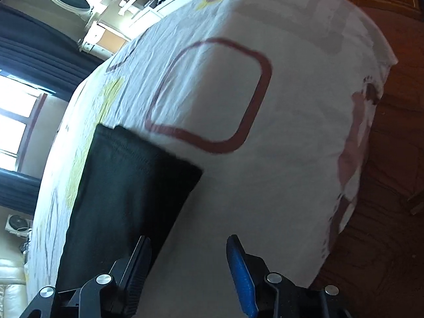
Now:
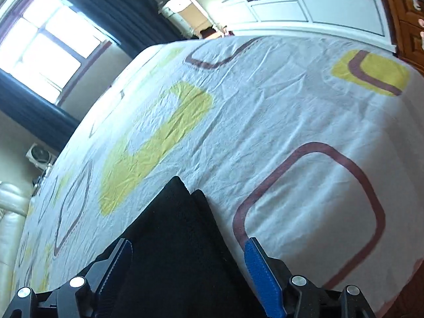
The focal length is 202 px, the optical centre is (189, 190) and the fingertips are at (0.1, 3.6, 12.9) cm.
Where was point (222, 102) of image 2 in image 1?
[129, 75]
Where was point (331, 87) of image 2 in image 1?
[194, 17]
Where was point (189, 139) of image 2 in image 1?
[112, 110]
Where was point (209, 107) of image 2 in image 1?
[122, 84]
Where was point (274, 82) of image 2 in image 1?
[159, 41]
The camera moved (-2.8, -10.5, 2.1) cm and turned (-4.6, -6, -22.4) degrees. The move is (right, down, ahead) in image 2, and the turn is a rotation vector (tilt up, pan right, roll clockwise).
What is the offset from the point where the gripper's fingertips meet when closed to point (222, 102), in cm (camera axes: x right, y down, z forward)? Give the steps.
Match in image 1: (129, 75)
Lens distortion: too large to triangulate
Depth ≈ 23.3 cm
Right of the camera ≈ 4.1 cm
Down from the camera ≈ -11.0 cm
From the fingertips = (right, down, depth) - fingertips = (4.1, -11.0, 23.3) - (0.1, 3.6, 12.9) = (4.0, -14.6, 10.4) cm
Between the fingers? no
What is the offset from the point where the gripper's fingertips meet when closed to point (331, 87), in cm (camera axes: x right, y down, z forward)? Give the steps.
Match in image 1: (194, 17)
Lens distortion: too large to triangulate
Depth ≈ 14.0 cm
Right of the camera ≈ 13.7 cm
Down from the camera ≈ -9.9 cm
From the fingertips = (right, down, depth) - fingertips = (13.7, -9.9, 14.0) - (0.1, 3.6, 12.9) = (13.6, -13.5, 1.1) cm
Between the fingers? no
